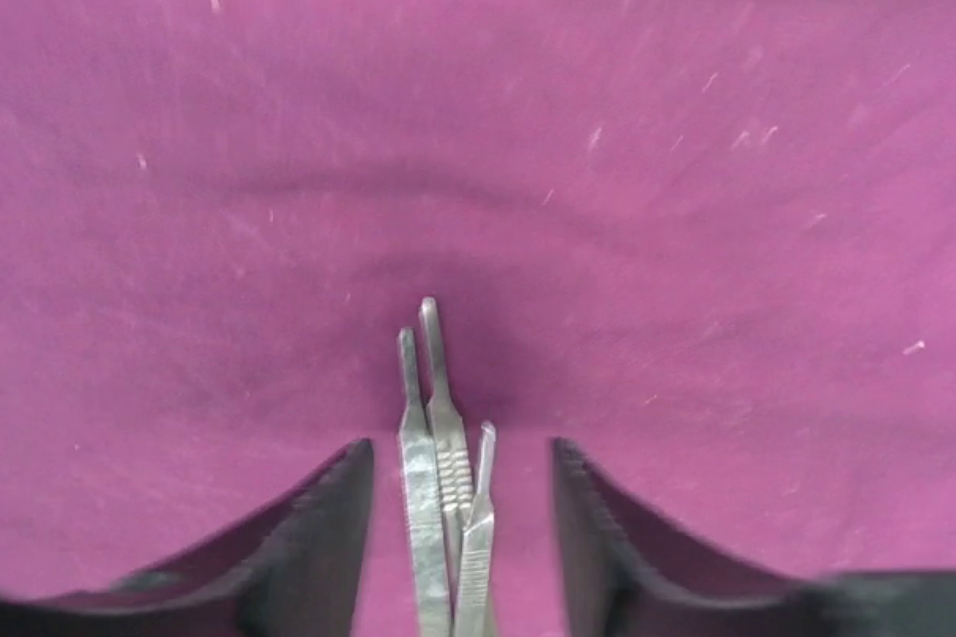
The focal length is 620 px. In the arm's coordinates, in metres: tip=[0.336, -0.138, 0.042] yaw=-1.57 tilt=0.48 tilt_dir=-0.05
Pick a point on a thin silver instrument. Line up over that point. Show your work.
Thin silver instrument: pixel (415, 442)
Going straight down, the gripper lands at: (465, 393)
Error right in the picture: about -0.015 m
Error up in the picture: about -0.015 m
Picture right, in the arm's axes = (cos(yaw), sin(yaw)) = (cos(-1.57), sin(-1.57)) = (0.001, -1.000)
Picture up, in the arm's axes = (-sin(yaw), cos(yaw)) = (1.000, 0.001)
Move = error right * picture right + error up * picture up = -0.015 * (0.001, -1.000) + (-0.015) * (1.000, 0.001) = (-0.015, 0.015) m
New position = tip + move = (0.336, -0.138) + (-0.015, 0.015) = (0.321, -0.123) m
Length of the move = sqrt((-0.015)^2 + 0.015^2) = 0.021 m
Lined up to begin with (within 0.02 m)? 0.021 >= 0.02, so no
